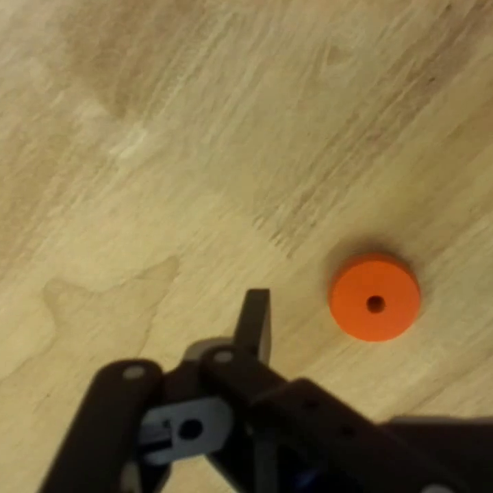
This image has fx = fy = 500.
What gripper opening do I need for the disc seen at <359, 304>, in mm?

About 36 mm.

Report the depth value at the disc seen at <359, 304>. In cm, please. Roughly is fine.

About 20 cm.

